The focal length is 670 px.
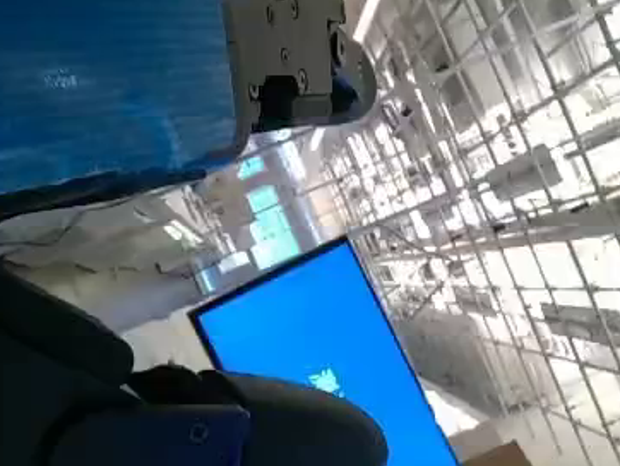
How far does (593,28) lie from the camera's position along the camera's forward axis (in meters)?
3.528

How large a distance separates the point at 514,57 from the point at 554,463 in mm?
2867

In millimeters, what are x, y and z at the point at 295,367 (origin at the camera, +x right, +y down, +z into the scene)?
(-29, 258, 1274)

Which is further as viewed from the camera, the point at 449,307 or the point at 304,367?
the point at 449,307

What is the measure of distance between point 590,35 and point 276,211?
2659 mm

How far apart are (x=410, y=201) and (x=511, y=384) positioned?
170.4cm

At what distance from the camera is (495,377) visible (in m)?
5.536

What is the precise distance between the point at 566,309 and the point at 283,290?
380.9 centimetres

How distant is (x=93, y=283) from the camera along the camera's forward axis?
386.2 cm

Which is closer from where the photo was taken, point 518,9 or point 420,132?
point 518,9

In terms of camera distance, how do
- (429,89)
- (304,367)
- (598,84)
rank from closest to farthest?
1. (304,367)
2. (598,84)
3. (429,89)

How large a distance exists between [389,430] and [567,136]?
3128mm

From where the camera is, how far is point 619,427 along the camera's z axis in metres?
4.526

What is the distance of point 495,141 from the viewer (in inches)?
186.99

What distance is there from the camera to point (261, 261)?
5.383 metres

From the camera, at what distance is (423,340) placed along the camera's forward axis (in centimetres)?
576.8

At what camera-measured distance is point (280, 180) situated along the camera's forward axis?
5492 millimetres

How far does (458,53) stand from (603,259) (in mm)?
1703

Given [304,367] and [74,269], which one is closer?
[304,367]

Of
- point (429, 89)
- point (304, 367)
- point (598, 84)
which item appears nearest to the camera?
point (304, 367)

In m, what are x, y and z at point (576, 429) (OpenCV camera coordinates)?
(1.879, 1.396, 4.834)

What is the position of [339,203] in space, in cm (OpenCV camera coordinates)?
(24.3, -24.6, 581.4)

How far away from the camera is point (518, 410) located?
5.414m
